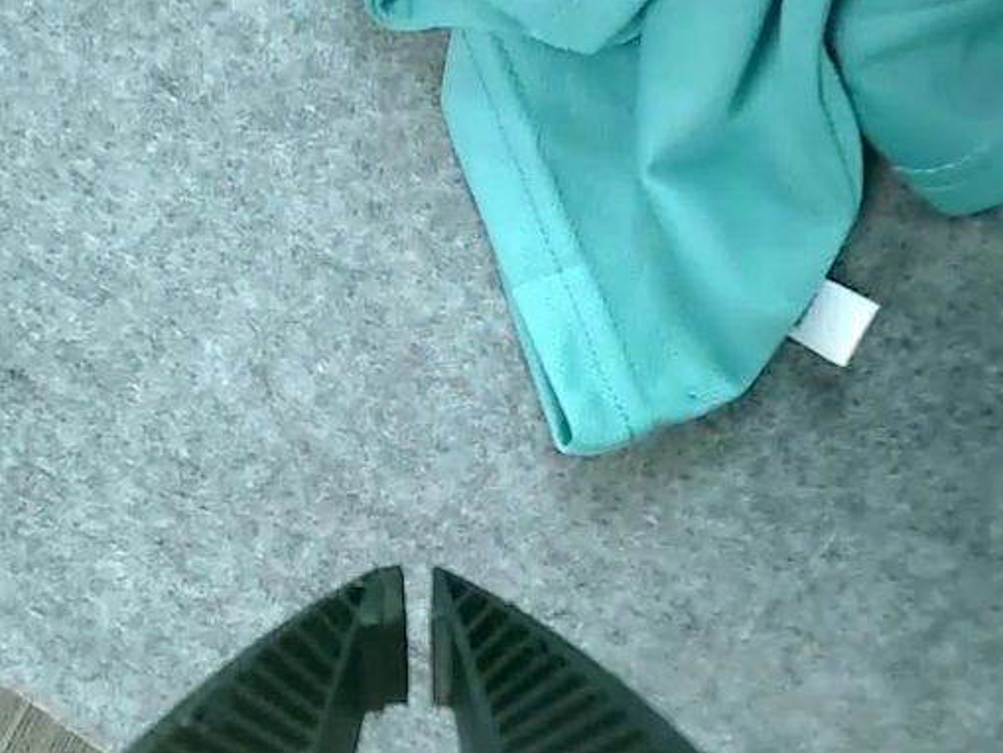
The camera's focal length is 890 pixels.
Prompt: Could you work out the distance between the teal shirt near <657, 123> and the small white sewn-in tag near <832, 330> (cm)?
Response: Roughly 5.4cm

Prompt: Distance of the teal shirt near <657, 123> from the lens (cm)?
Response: Roughly 17.0cm

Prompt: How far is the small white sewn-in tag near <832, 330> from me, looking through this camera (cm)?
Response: Roughly 17.8cm

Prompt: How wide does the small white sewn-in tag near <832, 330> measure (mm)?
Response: Roughly 12mm

